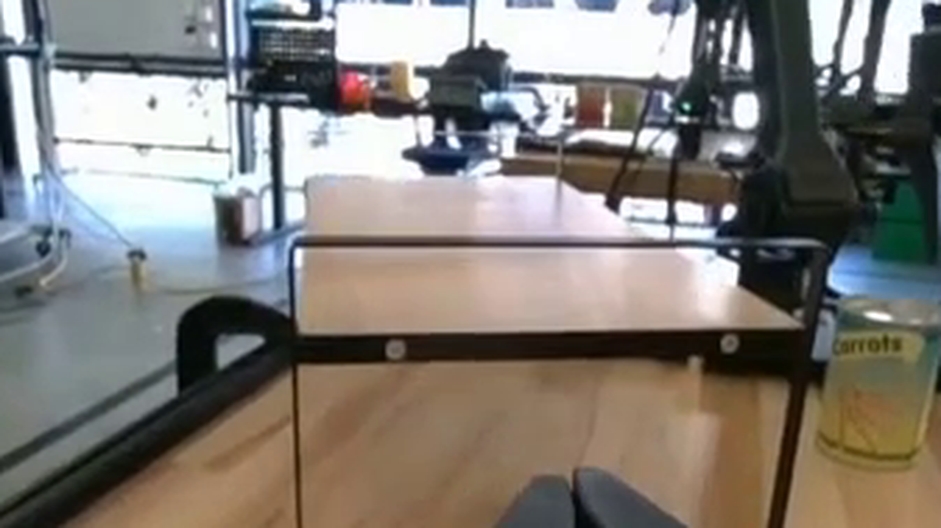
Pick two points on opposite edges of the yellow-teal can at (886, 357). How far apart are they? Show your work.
Physical size ~ 10.7 cm
Edge pixels: (868, 464), (897, 299)
Apparent size = sqrt((897 - 868)**2 + (464 - 299)**2) = 168 px
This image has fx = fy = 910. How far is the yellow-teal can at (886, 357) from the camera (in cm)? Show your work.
Depth = focal length * physical size / apparent size = 910 * 10.7 / 168 = 58.0 cm
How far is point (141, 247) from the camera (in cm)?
418.5
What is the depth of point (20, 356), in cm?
314.5
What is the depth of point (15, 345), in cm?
323.6
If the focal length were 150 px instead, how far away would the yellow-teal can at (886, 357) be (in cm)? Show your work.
Depth = focal length * physical size / apparent size = 150 * 10.7 / 168 = 9.6 cm
